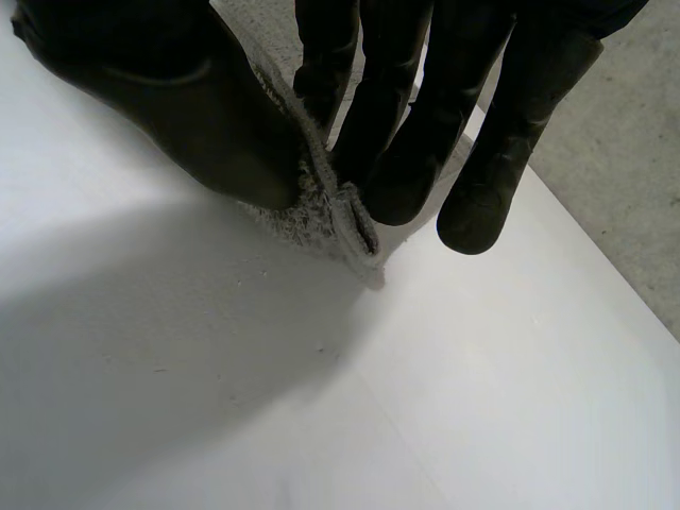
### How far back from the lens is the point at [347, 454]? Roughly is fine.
That's 15 centimeters.

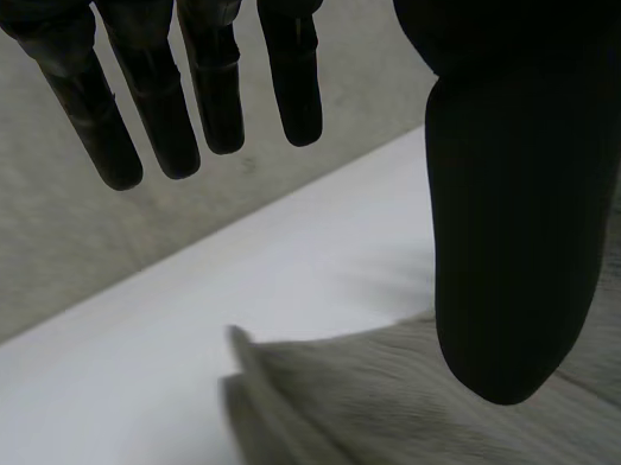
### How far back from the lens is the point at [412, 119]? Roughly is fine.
That's 92 centimeters.

